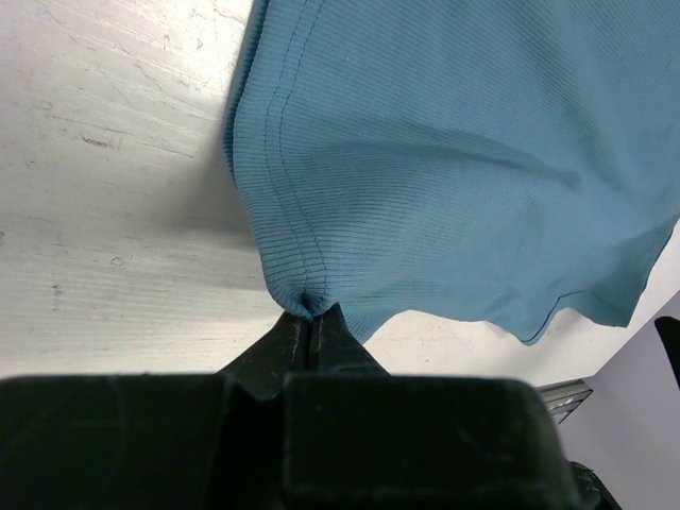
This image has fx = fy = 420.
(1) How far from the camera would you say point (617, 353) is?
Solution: 729 mm
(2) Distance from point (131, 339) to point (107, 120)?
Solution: 92 mm
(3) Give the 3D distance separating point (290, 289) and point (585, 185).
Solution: 226 mm
